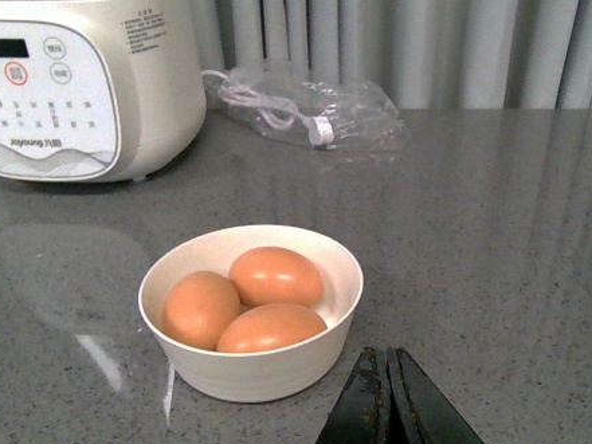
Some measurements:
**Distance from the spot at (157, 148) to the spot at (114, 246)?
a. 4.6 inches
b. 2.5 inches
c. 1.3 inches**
a. 4.6 inches

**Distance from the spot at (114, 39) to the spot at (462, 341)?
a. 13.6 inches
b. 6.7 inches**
a. 13.6 inches

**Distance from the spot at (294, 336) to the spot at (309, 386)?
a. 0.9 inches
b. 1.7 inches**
b. 1.7 inches

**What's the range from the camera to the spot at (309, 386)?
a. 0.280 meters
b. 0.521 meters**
a. 0.280 meters

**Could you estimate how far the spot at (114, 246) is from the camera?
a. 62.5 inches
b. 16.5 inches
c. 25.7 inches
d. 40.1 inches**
b. 16.5 inches

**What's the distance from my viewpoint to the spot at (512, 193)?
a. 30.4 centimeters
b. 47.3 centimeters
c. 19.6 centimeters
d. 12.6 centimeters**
b. 47.3 centimeters

